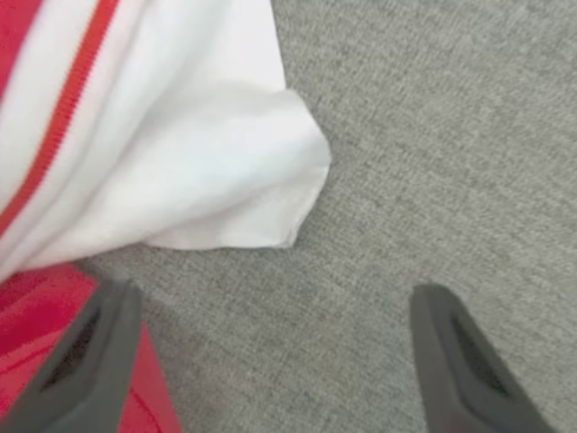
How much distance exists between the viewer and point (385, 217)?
15.7 centimetres

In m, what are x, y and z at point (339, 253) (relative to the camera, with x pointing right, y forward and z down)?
(0.012, 0.157, 0.009)

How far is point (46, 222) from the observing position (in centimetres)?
12.9

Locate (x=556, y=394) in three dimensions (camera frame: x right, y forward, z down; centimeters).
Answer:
(6.0, 15.4, 4.0)

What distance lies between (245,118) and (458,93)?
51 mm

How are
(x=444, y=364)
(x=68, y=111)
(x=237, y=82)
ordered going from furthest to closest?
(x=237, y=82), (x=68, y=111), (x=444, y=364)

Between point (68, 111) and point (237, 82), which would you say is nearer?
point (68, 111)

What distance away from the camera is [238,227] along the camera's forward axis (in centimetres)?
15.1

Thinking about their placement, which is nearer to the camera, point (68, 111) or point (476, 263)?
point (68, 111)

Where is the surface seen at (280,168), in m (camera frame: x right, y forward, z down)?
(-0.002, 0.140, -0.010)

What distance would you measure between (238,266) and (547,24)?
0.089 m

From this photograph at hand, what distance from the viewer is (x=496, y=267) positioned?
156 millimetres

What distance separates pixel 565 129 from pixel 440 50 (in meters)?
0.033

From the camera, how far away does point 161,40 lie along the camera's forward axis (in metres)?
0.135

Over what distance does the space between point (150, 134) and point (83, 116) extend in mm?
17

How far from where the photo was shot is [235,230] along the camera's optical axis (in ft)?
0.497

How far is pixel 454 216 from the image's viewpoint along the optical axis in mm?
156

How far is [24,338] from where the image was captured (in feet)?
0.420

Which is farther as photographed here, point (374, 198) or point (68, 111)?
point (374, 198)

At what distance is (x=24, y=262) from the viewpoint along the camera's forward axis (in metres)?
0.130

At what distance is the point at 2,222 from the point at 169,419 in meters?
0.053

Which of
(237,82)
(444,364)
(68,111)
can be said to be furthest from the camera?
(237,82)

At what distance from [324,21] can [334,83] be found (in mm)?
15
